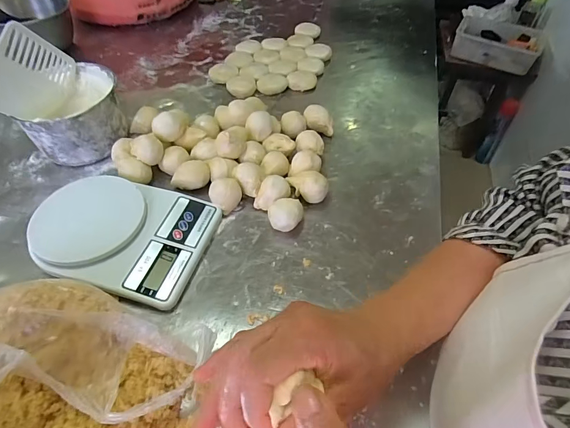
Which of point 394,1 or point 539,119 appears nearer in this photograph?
point 394,1

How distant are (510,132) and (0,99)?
1.659 m

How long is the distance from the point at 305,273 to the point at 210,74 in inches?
18.77

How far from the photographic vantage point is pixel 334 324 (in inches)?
9.56

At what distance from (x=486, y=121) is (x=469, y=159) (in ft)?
0.731

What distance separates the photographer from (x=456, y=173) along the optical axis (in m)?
1.729

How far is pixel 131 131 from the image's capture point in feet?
1.963

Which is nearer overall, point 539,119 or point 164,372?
point 164,372

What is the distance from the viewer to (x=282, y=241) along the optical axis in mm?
469

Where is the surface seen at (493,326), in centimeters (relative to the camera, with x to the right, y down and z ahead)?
(13.8, 7.5, 23.9)

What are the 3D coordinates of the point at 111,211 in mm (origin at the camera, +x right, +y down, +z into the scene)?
(-218, -3, 457)

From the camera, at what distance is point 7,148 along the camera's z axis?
0.591 meters

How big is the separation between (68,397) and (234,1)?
97.7cm

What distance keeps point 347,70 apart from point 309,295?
50.2cm

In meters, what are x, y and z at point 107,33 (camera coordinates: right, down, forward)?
(-0.413, -0.420, 0.844)

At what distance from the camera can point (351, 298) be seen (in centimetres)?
41.3

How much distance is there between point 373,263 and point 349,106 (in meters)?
0.325

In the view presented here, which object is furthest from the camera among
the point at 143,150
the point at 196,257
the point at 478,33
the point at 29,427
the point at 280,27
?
the point at 478,33

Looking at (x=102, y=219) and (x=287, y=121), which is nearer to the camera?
(x=102, y=219)

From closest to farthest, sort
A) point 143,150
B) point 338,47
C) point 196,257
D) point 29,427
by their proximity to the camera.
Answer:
point 29,427, point 196,257, point 143,150, point 338,47

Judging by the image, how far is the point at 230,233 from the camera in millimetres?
477

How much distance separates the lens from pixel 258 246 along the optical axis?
0.466m

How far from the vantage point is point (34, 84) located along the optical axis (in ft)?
1.644
